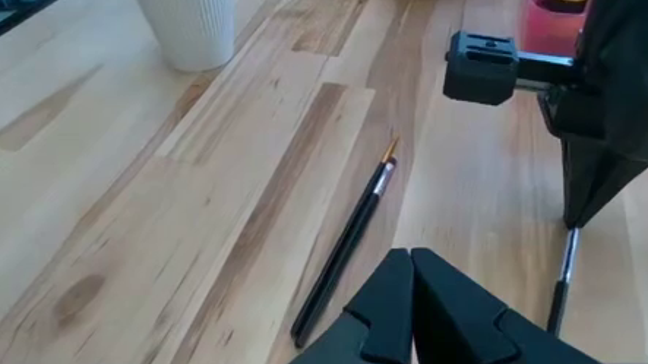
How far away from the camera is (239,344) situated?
0.24m

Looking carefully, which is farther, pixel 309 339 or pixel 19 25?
pixel 19 25

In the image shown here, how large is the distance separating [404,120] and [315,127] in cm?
6.6

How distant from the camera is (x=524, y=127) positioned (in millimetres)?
333

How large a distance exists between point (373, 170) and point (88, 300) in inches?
7.03

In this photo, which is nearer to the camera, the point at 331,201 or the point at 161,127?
the point at 331,201

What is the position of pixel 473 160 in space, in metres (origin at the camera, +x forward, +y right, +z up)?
(0.314, 0.101, 0.015)

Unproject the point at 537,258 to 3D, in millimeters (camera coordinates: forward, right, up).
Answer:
(255, 120, -43)

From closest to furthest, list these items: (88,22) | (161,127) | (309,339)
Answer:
1. (309,339)
2. (161,127)
3. (88,22)

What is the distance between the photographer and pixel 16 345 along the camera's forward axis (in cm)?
24.5

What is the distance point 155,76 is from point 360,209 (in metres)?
0.22

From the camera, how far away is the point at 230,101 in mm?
377

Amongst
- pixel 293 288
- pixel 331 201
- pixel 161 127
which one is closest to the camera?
pixel 293 288

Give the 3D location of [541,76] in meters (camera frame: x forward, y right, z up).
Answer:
(0.223, 0.107, 0.052)

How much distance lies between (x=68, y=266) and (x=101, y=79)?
0.624 feet

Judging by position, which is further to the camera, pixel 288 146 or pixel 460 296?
pixel 288 146

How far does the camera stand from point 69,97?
0.39 metres

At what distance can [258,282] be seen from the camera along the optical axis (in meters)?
0.26

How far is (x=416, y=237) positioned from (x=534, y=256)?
0.221 feet

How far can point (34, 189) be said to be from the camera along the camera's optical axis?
1.059ft

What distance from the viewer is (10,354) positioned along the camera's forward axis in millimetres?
242

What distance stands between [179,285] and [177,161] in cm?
10.1

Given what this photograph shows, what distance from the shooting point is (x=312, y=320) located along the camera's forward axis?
0.24 metres
